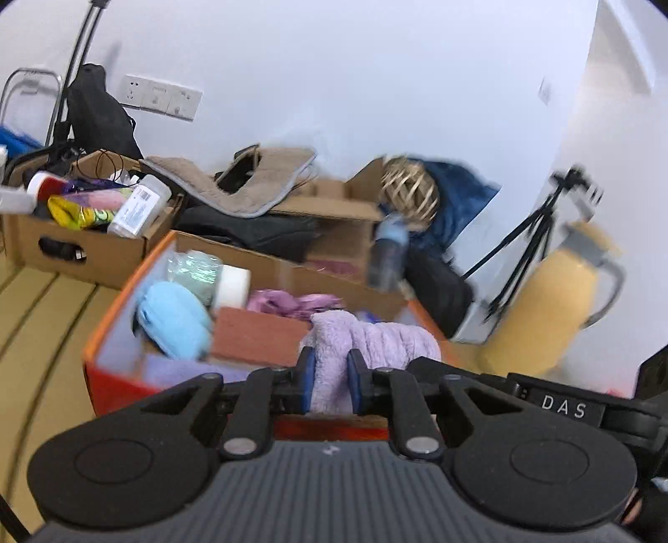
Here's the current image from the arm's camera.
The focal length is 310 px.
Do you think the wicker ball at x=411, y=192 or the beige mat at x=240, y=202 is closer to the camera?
The beige mat
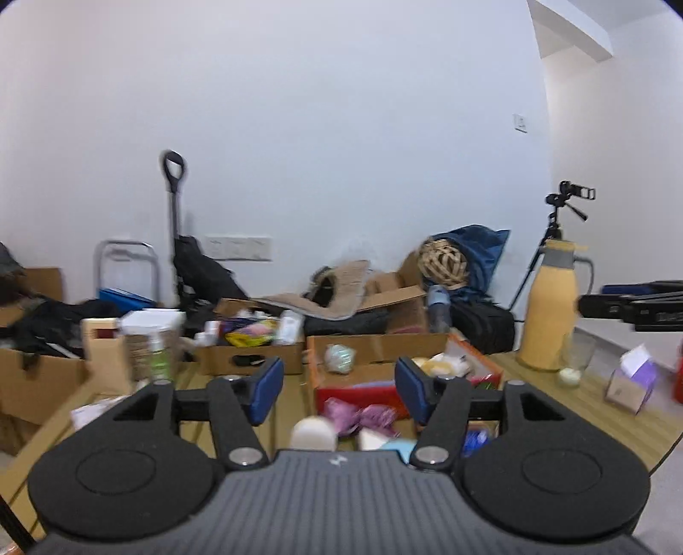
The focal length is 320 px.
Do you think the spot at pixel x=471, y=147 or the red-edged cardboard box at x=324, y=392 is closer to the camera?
The red-edged cardboard box at x=324, y=392
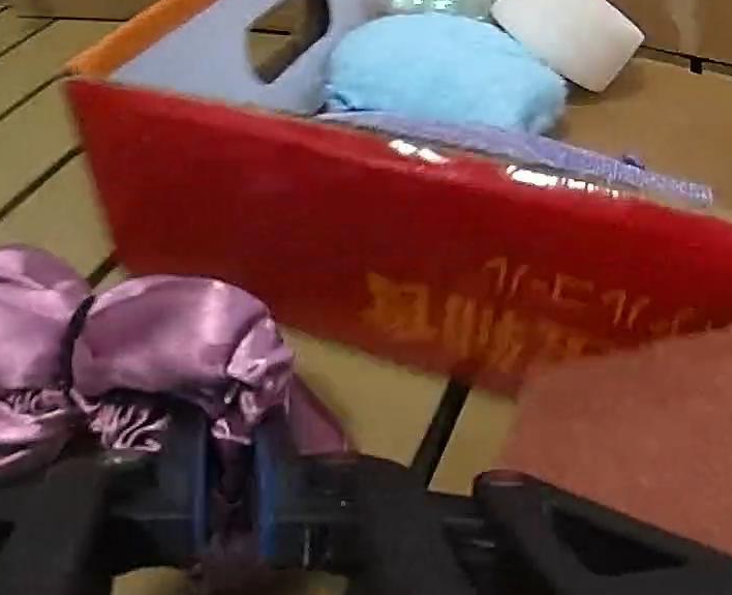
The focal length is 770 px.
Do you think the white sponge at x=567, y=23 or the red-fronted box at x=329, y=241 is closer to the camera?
The red-fronted box
